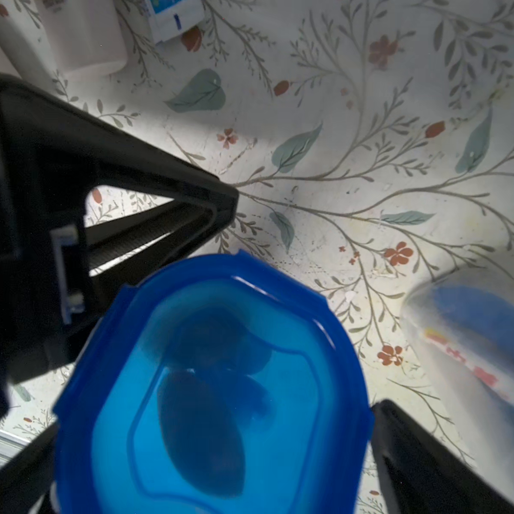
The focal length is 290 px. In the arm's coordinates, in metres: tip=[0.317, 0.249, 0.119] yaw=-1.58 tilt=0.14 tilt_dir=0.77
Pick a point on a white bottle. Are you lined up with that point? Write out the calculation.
White bottle: at (83, 29)
Where the gripper would land: (256, 271)
Error right in the image ≈ -0.082 m
Error up in the image ≈ 0.123 m
Image right, in the arm's axes = (cos(yaw), sin(yaw)) = (cos(-1.58), sin(-1.58)) = (-0.009, -1.000)
Image up, in the arm's axes = (-sin(yaw), cos(yaw)) = (1.000, -0.009)
Move = error right * image right + error up * image up = -0.082 * (-0.009, -1.000) + 0.123 * (1.000, -0.009) = (0.124, 0.081) m
New position = tip + move = (0.317, 0.249) + (0.124, 0.081) = (0.441, 0.330) m
Length of the move = sqrt(0.124^2 + 0.081^2) = 0.148 m
Lined up (within 0.02 m)? 0.148 >= 0.02, so no
